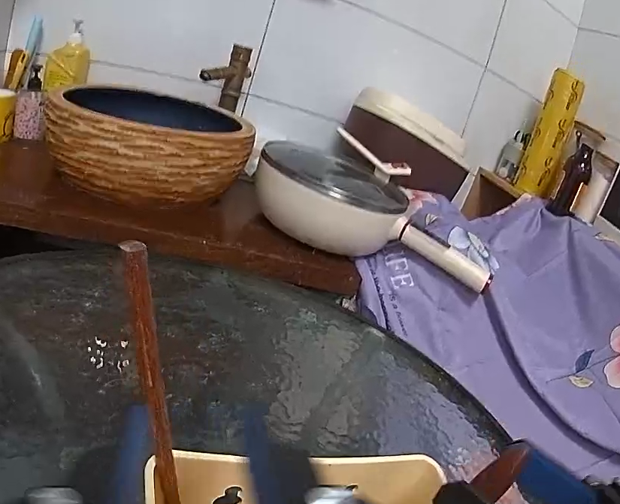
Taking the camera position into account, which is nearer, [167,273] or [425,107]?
[167,273]

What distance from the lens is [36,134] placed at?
32.59 inches

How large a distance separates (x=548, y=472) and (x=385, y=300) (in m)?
0.62

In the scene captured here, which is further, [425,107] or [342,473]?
[425,107]

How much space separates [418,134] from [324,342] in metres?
0.55

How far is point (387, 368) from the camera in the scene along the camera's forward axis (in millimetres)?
569

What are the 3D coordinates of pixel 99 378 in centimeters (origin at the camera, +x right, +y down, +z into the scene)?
(-18.7, 11.4, 37.2)

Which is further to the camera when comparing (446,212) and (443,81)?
(443,81)

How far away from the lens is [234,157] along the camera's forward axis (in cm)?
74.6

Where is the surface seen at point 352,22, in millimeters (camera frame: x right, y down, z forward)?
(130, -557, 1031)

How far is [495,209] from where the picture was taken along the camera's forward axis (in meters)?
1.25

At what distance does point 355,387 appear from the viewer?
1.677 ft

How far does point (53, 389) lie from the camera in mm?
337

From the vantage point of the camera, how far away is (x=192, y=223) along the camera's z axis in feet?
2.38

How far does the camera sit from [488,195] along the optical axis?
1265 mm

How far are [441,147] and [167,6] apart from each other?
0.68 meters

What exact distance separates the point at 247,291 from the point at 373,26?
79.4 cm

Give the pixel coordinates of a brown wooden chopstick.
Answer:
[155,390]
